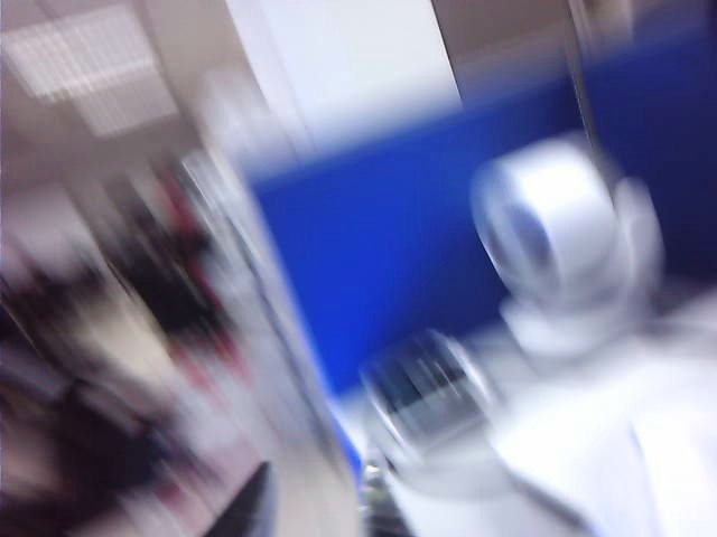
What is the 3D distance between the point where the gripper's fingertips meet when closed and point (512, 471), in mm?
486

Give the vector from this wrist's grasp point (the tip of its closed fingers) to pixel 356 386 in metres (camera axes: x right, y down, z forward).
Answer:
(-0.004, 0.157, 0.731)

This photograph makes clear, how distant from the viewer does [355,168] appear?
2.530 feet

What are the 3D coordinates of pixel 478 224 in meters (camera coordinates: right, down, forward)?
(0.177, -0.066, 0.790)

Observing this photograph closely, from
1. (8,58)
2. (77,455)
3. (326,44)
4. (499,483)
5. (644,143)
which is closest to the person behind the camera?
(77,455)

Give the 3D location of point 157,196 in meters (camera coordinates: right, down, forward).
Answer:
(-1.112, -0.379, 2.739)

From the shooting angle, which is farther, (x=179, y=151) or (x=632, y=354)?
(x=179, y=151)

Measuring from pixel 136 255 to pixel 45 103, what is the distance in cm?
87.5

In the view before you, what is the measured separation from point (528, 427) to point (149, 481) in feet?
1.32

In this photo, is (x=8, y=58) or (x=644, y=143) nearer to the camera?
(x=644, y=143)

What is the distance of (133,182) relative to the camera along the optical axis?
8.935ft

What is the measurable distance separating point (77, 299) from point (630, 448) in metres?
2.86

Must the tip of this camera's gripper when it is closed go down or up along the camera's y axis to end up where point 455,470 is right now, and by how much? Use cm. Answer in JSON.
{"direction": "down", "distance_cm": 18.9}

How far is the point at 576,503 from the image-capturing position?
44.4cm

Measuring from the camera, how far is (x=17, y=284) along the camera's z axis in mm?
2688

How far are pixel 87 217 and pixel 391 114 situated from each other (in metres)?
2.43

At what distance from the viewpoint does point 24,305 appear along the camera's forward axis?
267.9 centimetres

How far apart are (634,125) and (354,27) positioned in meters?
1.11

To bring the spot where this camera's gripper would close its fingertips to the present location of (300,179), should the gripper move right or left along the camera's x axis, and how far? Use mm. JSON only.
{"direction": "left", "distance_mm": 85}

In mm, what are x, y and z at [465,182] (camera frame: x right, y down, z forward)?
(163, -137, 827)

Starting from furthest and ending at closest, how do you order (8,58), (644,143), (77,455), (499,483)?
(8,58) → (644,143) → (499,483) → (77,455)

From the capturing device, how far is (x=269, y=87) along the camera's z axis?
162.4 cm

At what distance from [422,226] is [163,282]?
7.262 ft

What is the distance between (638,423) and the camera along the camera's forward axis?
515 mm

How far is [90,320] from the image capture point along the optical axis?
2717mm

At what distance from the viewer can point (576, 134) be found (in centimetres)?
87.7

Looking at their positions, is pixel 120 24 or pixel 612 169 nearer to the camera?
pixel 612 169
